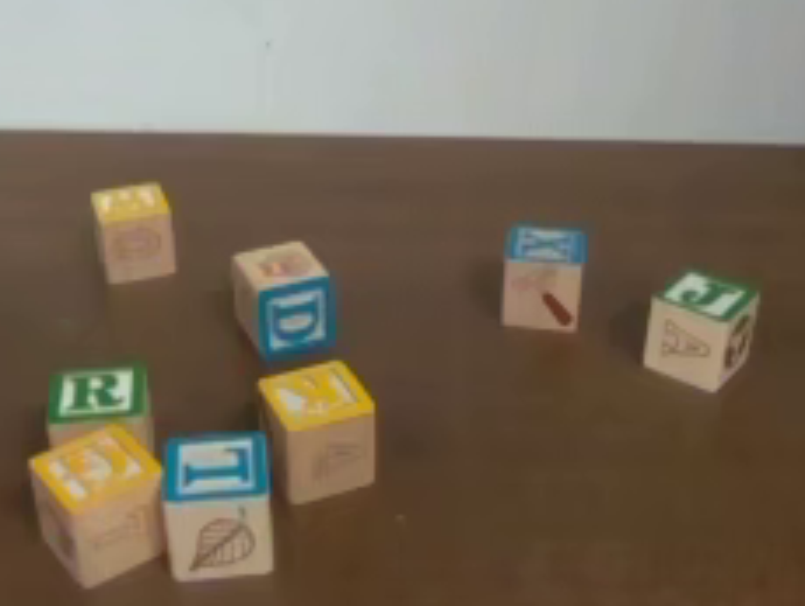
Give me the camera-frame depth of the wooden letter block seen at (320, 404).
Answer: About 36.6 centimetres.
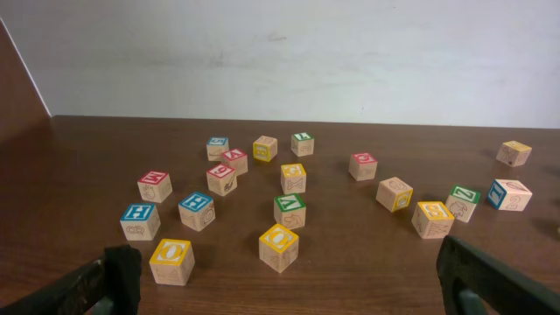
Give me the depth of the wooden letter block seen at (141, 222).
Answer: About 31.0 centimetres.
